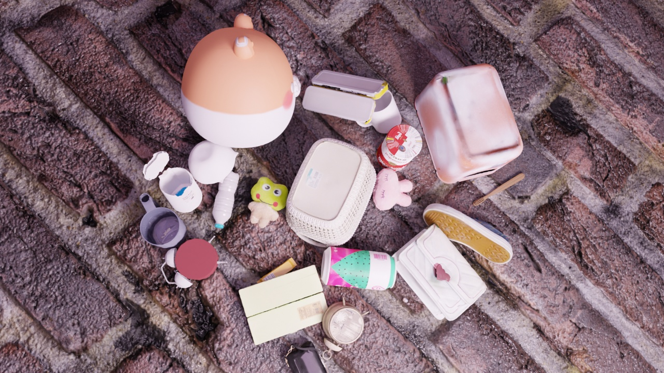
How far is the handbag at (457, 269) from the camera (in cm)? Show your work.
Edge pixels: (410, 240), (467, 309)
Actual size ≈ 21.2 cm
Apparent size = √((467 - 410)² + (309 - 240)²) = 89 px
Focal length ≈ 480 px
Depth = focal length · actual size / apparent size = 480 · 21.2 / 89 = 114.3 cm
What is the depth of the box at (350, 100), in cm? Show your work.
Edge pixels: (307, 87), (375, 104)
Actual size ≈ 17.5 cm
Apparent size = √((375 - 307)² + (104 - 87)²) = 70 px
Depth = focal length · actual size / apparent size = 480 · 17.5 / 70 = 120.0 cm
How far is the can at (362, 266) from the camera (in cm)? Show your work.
Edge pixels: (321, 266), (396, 273)
Actual size ≈ 17.5 cm
Apparent size = √((396 - 321)² + (273 - 266)²) = 75 px
Depth = focal length · actual size / apparent size = 480 · 17.5 / 75 = 112.0 cm
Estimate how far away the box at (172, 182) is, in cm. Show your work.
Edge pixels: (151, 158), (197, 207)
Actual size ≈ 15.1 cm
Apparent size = √((197 - 151)² + (207 - 158)²) = 67 px
Depth = focal length · actual size / apparent size = 480 · 15.1 / 67 = 108.2 cm
